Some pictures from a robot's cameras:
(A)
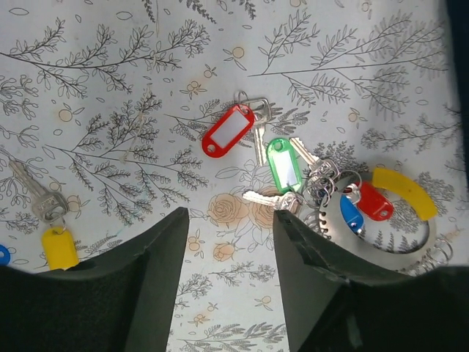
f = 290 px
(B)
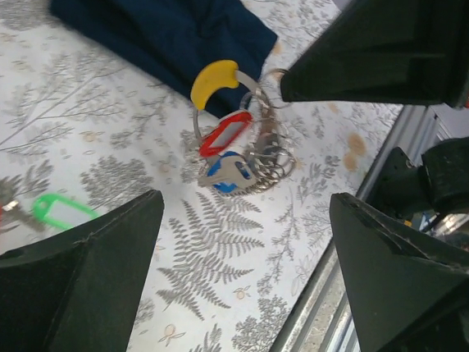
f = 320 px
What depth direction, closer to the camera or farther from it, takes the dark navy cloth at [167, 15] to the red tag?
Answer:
closer
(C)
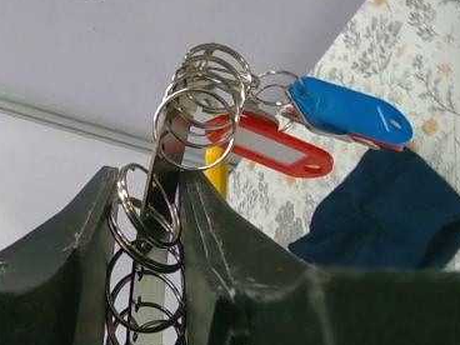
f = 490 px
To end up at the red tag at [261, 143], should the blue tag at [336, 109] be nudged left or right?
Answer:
left
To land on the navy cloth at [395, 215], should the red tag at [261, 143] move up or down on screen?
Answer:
down
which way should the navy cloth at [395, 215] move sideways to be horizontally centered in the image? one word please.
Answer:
left
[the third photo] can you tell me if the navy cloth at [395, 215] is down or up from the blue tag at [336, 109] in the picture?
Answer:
down
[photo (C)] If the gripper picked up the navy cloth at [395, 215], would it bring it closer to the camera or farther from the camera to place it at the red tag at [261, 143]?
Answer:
closer
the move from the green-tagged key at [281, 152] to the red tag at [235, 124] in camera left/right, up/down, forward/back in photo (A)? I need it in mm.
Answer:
37 to the left, 20 up, 12 back
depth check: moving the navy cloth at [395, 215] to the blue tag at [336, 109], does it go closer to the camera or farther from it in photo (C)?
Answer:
closer
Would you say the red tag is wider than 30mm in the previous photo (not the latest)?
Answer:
no
